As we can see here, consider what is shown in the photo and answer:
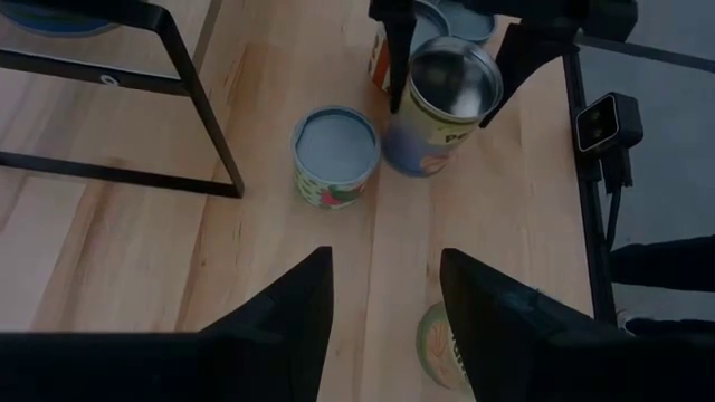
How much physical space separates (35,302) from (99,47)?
0.198 metres

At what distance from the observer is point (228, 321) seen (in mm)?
62

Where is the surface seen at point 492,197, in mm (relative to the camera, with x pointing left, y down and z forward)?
(-121, -7, 331)

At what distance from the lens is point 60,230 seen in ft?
0.875

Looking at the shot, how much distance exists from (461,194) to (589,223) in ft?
0.410

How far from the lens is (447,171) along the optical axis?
1.091ft

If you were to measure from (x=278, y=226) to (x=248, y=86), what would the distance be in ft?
0.447

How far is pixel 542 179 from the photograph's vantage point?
0.345 m

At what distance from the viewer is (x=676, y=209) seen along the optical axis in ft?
4.544

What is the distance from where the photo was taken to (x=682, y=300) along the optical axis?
3.917ft

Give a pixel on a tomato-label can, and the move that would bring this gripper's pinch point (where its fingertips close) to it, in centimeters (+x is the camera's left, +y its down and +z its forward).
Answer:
(336, 154), offset (2.7, -5.6, 15.6)

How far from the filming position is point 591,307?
31.1cm

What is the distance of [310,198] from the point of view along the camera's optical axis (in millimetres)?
291

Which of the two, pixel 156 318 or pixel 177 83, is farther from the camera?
pixel 156 318

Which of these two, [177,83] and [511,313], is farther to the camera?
[177,83]

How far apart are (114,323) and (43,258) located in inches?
2.84

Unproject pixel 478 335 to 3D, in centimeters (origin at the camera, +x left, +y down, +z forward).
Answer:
(-2.7, 3.0, 8.2)

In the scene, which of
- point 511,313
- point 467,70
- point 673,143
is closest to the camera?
point 511,313
